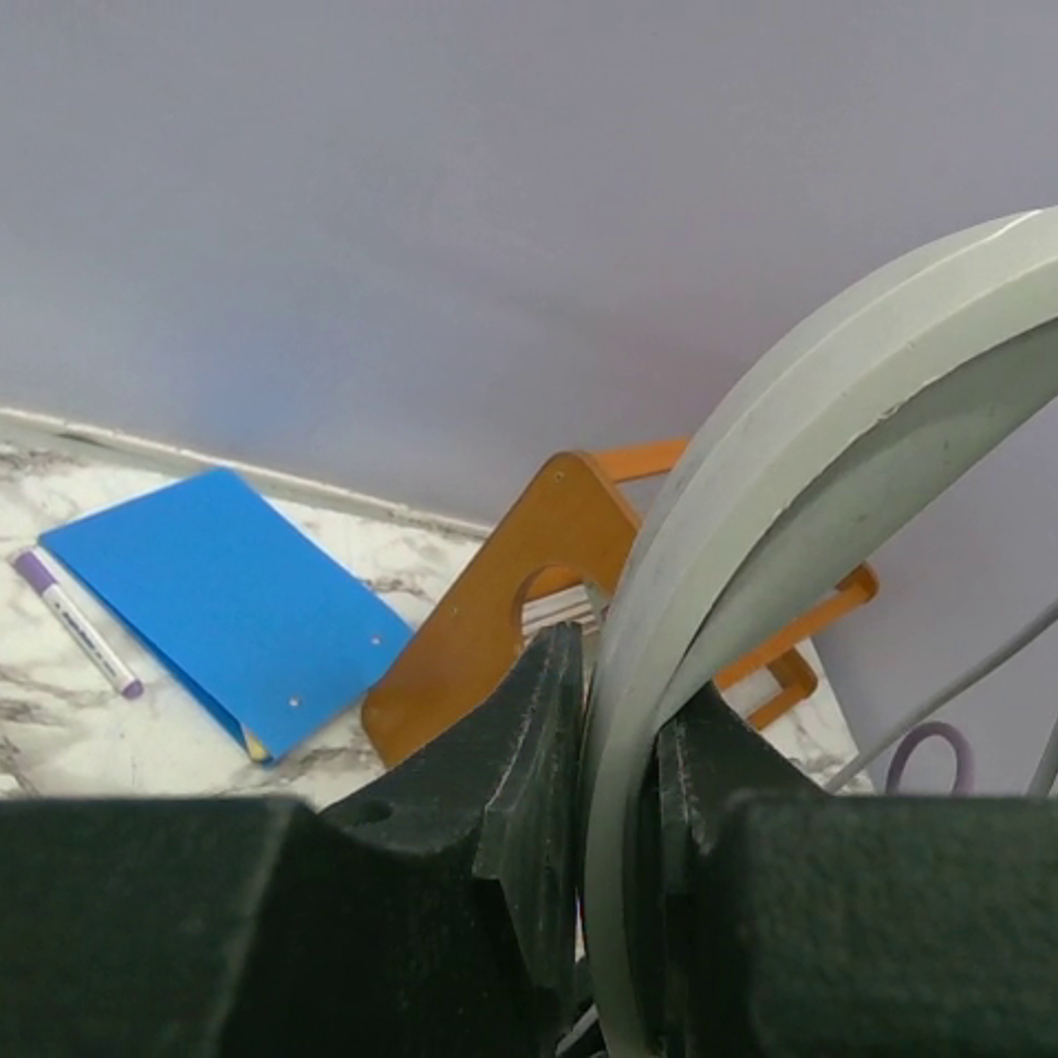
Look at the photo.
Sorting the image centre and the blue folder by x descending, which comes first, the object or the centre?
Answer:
the centre
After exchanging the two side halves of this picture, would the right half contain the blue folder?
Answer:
yes
